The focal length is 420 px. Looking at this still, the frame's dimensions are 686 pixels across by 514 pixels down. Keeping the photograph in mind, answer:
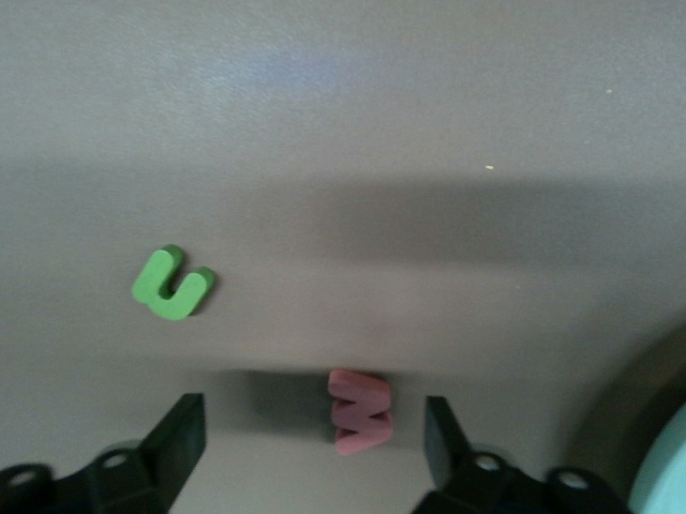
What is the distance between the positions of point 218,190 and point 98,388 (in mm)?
105

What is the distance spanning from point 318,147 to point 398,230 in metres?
0.041

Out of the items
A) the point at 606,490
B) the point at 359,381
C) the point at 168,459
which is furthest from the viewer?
the point at 359,381

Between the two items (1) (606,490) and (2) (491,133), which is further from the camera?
(2) (491,133)

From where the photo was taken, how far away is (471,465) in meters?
0.107

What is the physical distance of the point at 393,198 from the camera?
149 mm

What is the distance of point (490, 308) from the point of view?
15.8 cm

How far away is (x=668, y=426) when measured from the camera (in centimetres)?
14.7

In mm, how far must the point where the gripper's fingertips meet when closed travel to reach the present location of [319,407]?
11

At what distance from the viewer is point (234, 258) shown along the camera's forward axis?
0.159 meters

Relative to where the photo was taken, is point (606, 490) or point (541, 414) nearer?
point (606, 490)

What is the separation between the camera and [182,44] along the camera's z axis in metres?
0.140

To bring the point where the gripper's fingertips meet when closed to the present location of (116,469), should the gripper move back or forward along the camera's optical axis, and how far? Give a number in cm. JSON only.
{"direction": "back", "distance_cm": 6.0}

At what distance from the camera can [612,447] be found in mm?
170

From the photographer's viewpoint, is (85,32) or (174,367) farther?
(174,367)

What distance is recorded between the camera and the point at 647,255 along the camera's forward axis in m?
0.149

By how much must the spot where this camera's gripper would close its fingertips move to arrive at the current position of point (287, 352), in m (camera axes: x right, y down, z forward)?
(-0.013, -0.022, 0.004)

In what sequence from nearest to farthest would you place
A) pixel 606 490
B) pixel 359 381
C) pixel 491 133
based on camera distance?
pixel 606 490
pixel 491 133
pixel 359 381

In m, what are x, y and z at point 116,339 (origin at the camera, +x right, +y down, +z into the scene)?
(-0.095, 0.034, 0.171)

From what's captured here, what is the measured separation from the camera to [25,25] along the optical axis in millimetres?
141

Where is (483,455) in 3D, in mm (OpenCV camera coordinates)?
(37, 52, 109)

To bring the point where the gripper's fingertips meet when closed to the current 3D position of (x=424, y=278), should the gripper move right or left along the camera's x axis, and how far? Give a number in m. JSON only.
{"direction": "right", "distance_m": 0.041}

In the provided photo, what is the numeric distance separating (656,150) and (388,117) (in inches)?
3.61

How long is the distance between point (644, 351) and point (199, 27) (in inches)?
7.90

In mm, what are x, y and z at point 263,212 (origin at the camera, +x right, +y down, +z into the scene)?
(-30, -17, 153)

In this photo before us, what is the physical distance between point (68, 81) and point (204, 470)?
16.7cm

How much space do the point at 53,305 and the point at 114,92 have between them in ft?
0.296
